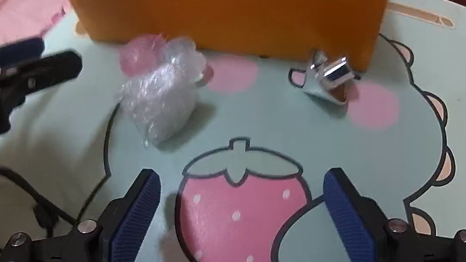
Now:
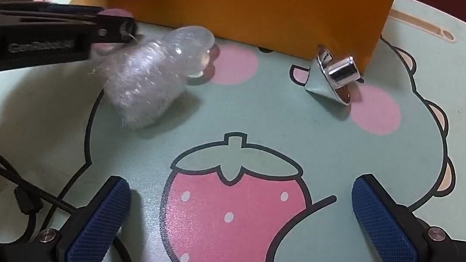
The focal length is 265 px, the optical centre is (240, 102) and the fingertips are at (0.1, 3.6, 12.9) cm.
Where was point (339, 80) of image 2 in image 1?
[334, 80]
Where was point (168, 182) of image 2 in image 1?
[180, 187]
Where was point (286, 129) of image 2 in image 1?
[286, 131]
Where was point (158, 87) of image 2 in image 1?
[167, 103]
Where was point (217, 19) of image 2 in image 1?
[215, 34]
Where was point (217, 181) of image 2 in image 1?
[224, 183]
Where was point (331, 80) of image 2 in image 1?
[326, 81]
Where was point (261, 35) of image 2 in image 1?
[258, 44]
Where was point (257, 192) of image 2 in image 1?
[261, 191]
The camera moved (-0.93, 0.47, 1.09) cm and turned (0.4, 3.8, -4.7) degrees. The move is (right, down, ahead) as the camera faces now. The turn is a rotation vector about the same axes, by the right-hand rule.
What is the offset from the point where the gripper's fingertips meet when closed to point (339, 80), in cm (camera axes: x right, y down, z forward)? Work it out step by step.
In image 1: (334, 80)
Lens distortion: small
Without the rotation = (334, 80) rotated by (-0.4, -3.8, 4.7) degrees = (316, 89)
Disparity in x = 316 - 339 = -23 px
Pixels from centre = 316 - 240 = 76 px
Depth = (focal length * move right - pixels from centre * move ahead) / disparity = (265 * (-0.93) - 76 * 1.09) / (-23) = (-246.45 - 82.84) / (-23) = -329.29 / (-23) = 14.3 cm
Right of the camera ~ 5.6 cm
Down from the camera ~ -1.2 cm
From the fingertips = (right, down, depth) - fingertips = (5.6, -1.2, 14.3) - (0.1, 3.6, 12.9) = (5.5, -4.8, 1.4) cm
Between the fingers? no
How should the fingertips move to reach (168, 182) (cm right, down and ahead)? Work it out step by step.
In image 1: (180, 187)
Lens distortion: small
Without the rotation = (180, 187) rotated by (-0.4, -3.8, 4.7) degrees = (154, 185)
Disparity in x = 154 - 168 = -14 px
Pixels from centre = 154 - 240 = -86 px
Depth = (focal length * move right - pixels from centre * move ahead) / disparity = (265 * (-0.93) - (-86) * 1.09) / (-14) = (-246.45 - (-93.74)) / (-14) = -152.71 / (-14) = 10.9 cm
Right of the camera ~ -3.2 cm
Down from the camera ~ 3.5 cm
From the fingertips = (right, down, depth) - fingertips = (-3.2, 3.5, 10.9) - (0.1, 3.6, 12.9) = (-3.3, -0.1, -2.0) cm
Between the fingers? maybe
